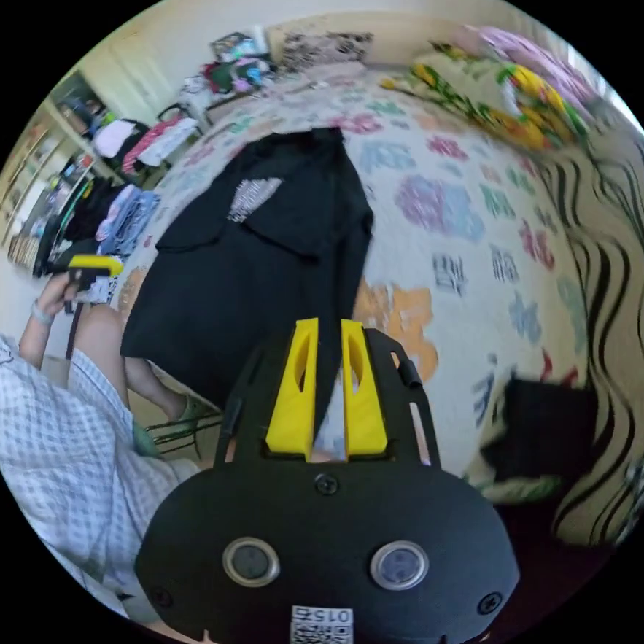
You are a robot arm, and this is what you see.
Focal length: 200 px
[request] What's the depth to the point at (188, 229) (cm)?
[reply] About 45.1 cm.
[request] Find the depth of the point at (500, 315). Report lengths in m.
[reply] About 0.270 m.
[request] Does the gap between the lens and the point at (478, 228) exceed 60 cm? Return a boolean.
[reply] False
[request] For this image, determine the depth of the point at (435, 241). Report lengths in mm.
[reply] About 325 mm.
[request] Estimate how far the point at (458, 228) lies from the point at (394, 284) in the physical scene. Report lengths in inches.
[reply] About 7.6 in.
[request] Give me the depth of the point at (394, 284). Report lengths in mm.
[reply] About 317 mm.
